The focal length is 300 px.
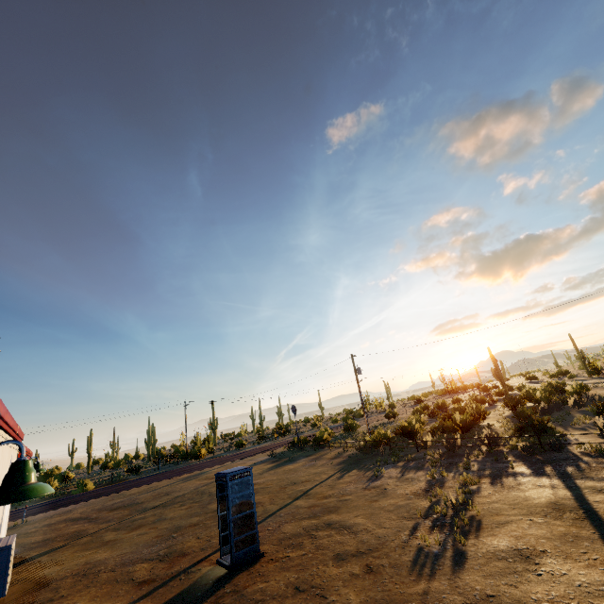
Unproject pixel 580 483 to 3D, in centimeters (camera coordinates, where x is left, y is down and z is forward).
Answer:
(-1037, 675, 1123)

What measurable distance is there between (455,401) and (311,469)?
39.4m

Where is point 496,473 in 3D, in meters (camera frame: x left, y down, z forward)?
(-9.15, 8.04, 14.17)

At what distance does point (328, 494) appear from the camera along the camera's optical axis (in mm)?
15523

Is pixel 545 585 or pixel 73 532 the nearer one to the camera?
pixel 545 585

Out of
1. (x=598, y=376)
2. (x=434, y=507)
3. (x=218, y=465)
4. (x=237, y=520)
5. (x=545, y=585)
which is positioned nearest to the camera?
(x=545, y=585)

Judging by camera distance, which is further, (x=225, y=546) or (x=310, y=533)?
(x=310, y=533)

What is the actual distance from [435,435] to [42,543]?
90.1 ft

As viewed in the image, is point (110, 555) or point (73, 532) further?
point (73, 532)

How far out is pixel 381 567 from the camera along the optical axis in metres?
8.15

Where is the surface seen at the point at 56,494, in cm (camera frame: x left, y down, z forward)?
(2641, 2063, 3244)

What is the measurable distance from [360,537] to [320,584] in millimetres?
2799

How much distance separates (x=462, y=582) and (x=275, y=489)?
14.0 meters

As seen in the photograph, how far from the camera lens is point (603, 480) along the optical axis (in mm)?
11133

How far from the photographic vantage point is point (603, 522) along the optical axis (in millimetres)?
8391

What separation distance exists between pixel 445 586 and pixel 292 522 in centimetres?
746

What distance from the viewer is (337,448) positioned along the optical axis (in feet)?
98.5

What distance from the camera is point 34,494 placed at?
2.26m

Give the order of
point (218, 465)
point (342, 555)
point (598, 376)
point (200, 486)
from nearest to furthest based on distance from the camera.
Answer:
point (342, 555) → point (200, 486) → point (218, 465) → point (598, 376)

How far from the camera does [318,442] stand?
32719mm

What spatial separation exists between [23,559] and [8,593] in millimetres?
5200

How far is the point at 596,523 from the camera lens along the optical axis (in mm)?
8406

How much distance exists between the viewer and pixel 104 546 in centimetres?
1420
